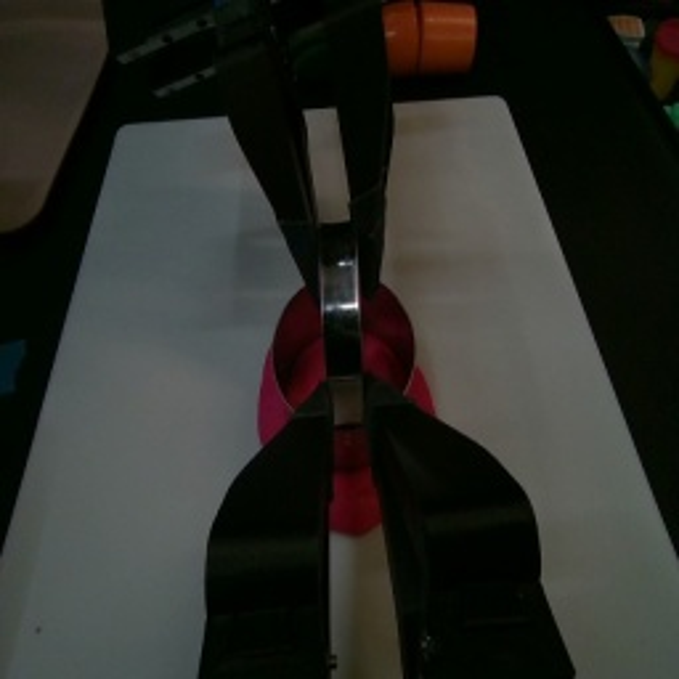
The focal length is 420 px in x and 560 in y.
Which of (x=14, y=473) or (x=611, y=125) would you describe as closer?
(x=14, y=473)

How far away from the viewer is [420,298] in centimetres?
20.7

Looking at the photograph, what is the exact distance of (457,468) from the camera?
0.087m

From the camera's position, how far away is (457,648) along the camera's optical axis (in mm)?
67

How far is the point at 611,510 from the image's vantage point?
6.48 inches

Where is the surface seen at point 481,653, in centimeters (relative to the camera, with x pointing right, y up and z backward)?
(2.2, -3.7, -6.5)

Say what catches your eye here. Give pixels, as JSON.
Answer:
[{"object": "dough", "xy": [274, 409]}]

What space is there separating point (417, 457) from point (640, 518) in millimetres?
128

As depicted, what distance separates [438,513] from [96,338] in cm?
18.8

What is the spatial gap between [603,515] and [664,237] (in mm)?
133

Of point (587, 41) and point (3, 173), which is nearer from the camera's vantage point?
point (3, 173)

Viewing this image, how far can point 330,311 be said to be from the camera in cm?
13.1

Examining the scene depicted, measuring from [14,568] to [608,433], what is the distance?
24.6 cm

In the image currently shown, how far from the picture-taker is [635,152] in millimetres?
250

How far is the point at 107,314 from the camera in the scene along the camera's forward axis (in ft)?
0.681

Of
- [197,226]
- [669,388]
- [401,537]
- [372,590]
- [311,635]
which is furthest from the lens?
[197,226]

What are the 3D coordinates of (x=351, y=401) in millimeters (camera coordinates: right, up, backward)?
(4, -15, -137)

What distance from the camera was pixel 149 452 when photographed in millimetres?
178
